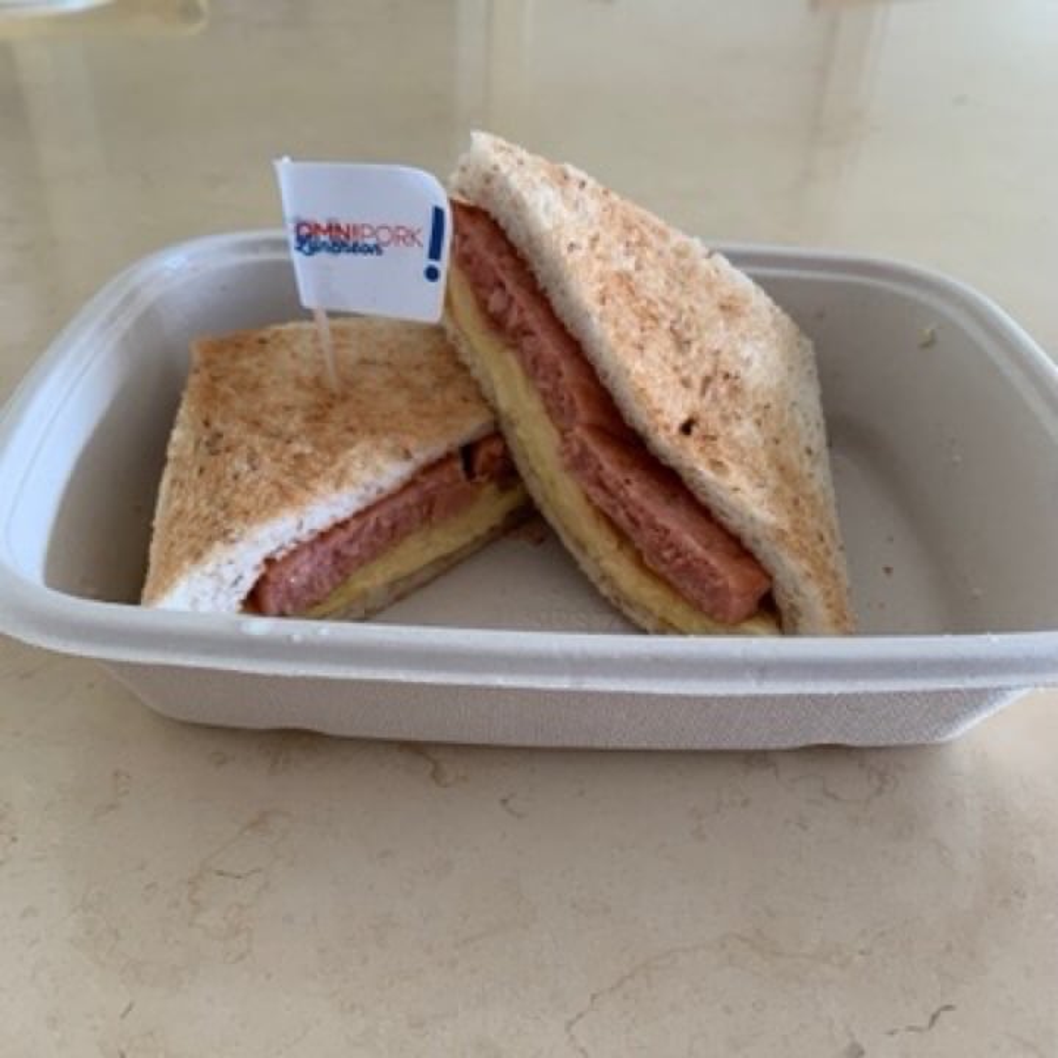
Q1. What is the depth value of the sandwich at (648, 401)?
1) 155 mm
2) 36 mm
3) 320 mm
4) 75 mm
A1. 3

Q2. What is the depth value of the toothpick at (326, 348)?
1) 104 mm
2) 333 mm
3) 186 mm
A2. 2

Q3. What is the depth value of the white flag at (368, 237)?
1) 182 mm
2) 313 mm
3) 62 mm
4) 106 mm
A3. 2

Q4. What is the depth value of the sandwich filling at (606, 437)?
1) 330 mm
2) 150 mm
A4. 1

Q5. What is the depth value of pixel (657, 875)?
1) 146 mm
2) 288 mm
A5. 2

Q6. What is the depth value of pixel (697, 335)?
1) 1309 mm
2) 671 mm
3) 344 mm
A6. 3

